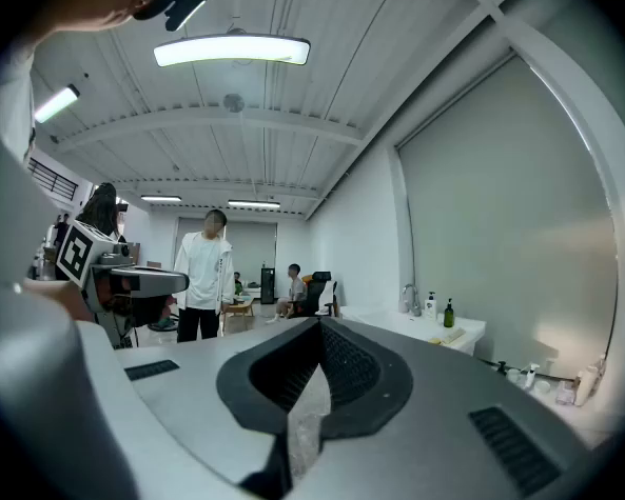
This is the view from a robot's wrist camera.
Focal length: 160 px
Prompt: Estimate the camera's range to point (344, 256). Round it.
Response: 2.7 m

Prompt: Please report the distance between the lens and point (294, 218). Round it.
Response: 5.2 m

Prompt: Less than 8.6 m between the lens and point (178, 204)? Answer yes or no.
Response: Yes

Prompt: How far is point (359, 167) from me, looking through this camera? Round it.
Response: 2.2 m

